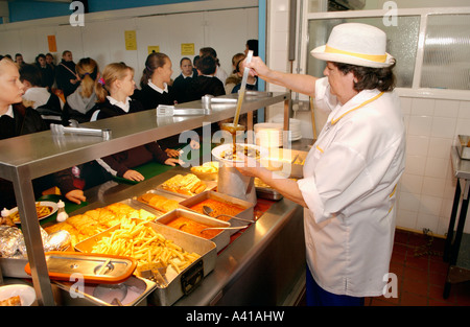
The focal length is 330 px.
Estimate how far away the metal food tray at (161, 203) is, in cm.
192.8
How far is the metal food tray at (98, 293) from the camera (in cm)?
111.7
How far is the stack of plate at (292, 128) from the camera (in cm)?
322.7
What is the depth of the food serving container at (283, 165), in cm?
248.6
